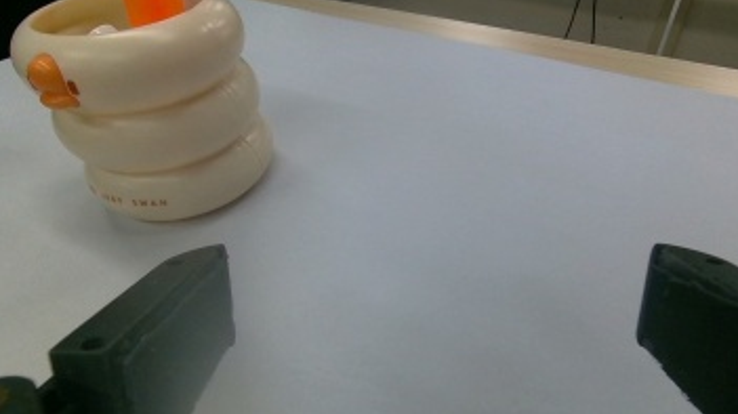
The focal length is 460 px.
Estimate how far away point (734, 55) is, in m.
1.219
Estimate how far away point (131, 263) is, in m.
0.227
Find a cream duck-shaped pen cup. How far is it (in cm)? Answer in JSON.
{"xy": [146, 85], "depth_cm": 19.3}
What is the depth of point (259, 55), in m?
0.407
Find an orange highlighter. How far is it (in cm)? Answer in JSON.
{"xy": [154, 7], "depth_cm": 19.9}
